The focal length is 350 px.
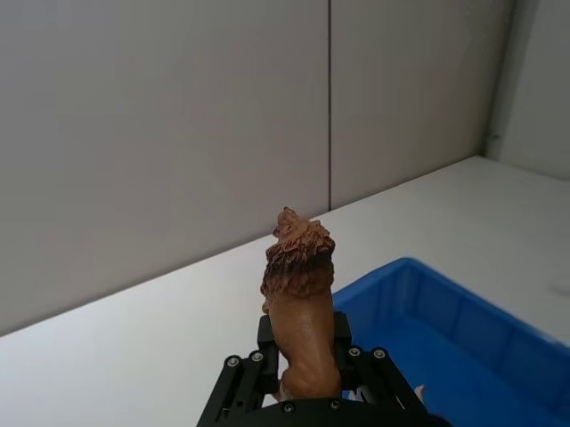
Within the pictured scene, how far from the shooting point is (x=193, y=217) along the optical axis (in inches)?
19.39

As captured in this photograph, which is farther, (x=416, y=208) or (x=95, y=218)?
(x=416, y=208)

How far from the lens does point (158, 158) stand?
43.5cm

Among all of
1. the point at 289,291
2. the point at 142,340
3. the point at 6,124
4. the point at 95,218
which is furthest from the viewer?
the point at 95,218

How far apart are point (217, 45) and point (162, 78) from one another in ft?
0.255

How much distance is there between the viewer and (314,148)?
1.835ft

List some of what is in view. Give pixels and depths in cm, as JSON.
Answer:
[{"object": "blue box", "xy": [463, 306], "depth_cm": 33.4}, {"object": "reddish-brown lion doll", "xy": [299, 302], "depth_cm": 15.9}]

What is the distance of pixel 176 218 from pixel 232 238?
98 mm

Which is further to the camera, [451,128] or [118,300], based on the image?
[451,128]

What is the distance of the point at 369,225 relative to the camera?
57.6 cm

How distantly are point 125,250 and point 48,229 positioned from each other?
9.0cm

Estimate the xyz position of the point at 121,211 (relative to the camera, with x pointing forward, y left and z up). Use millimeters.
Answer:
(435, 205, -4)

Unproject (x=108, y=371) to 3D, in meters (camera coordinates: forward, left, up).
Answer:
(0.360, 0.184, -0.169)

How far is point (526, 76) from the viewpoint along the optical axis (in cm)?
67.7

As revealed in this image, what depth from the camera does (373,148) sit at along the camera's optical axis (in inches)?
24.84

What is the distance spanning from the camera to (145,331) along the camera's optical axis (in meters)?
0.403

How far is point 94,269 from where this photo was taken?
44.5cm

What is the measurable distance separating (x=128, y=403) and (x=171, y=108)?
1.042ft
